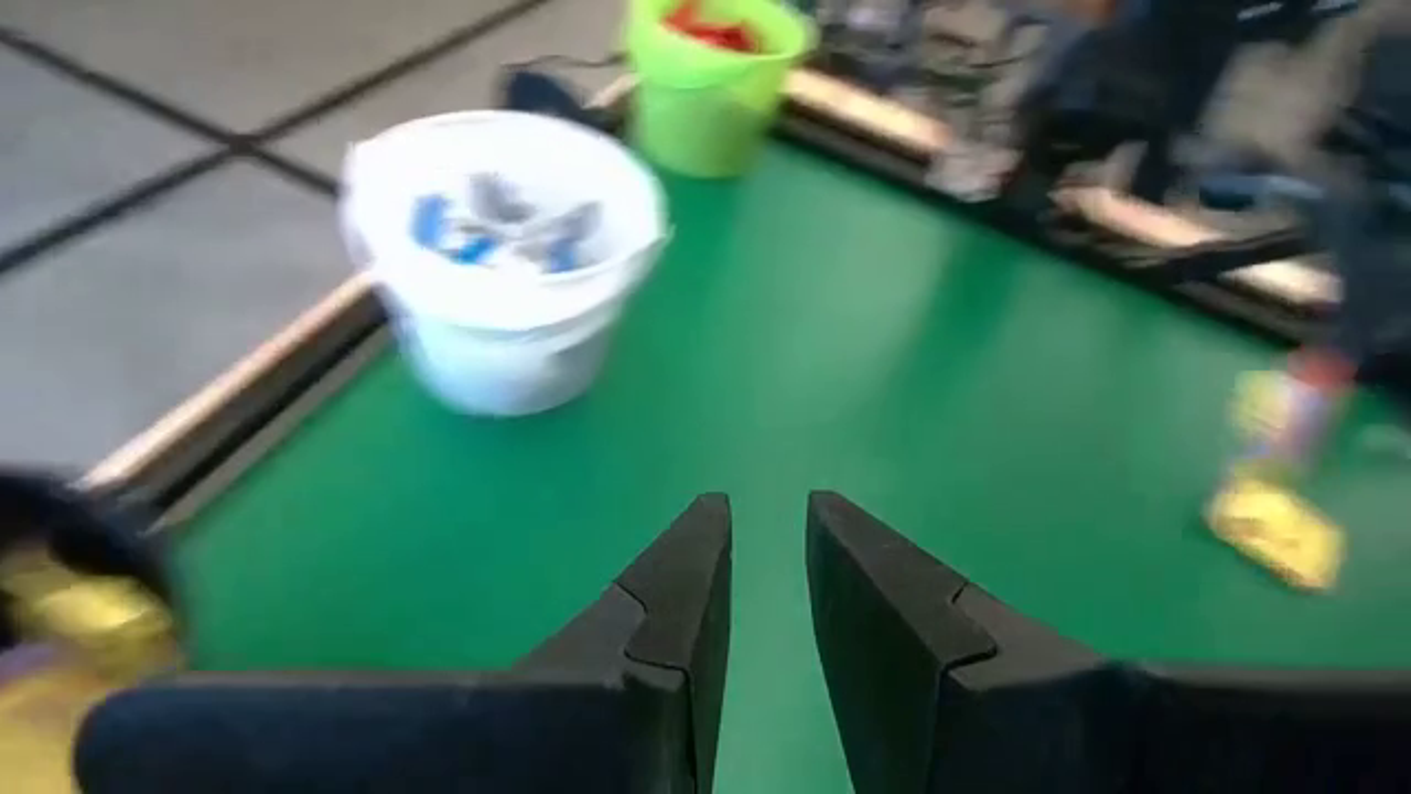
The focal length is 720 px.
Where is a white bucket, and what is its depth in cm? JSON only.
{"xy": [501, 329], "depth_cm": 33.9}
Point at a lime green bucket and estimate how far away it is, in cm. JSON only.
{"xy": [708, 89], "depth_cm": 54.7}
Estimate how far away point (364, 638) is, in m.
0.317
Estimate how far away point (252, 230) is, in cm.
167.6
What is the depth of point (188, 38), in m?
2.157
